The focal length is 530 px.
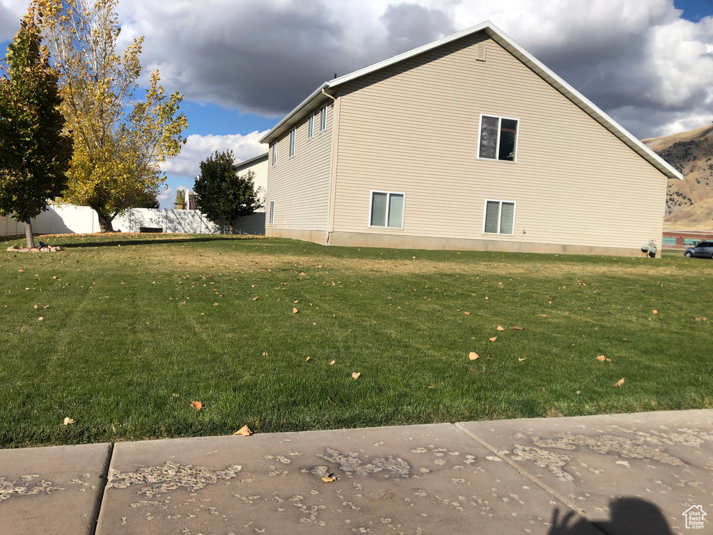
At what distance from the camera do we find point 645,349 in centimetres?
617

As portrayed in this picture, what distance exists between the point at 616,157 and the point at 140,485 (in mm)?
24081

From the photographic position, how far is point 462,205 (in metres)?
21.3

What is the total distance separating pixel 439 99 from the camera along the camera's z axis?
2066 centimetres

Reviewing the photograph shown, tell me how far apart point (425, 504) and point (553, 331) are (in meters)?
4.58

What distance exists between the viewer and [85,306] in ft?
23.0

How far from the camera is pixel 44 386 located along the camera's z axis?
4012mm

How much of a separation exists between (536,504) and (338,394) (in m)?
1.83

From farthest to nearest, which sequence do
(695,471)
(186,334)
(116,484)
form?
(186,334) > (695,471) > (116,484)

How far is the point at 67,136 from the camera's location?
16.3 metres

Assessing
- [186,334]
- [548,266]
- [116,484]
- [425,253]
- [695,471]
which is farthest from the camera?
[425,253]

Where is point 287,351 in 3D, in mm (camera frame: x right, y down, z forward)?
(-686, 839, 5270)

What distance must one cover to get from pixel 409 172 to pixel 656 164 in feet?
36.9

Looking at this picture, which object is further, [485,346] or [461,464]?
[485,346]

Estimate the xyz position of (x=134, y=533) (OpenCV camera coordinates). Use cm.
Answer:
(-99, 119, 235)

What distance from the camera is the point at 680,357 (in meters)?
5.94

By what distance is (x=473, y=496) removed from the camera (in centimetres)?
283

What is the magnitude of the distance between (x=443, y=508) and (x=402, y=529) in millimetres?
296

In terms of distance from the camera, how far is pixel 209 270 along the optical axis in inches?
440

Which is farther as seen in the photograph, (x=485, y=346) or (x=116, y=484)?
(x=485, y=346)

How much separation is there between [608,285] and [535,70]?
1323 cm

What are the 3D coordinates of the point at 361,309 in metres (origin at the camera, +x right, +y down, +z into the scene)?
(0.08, 0.61, 7.58)

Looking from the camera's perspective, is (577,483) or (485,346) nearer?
(577,483)
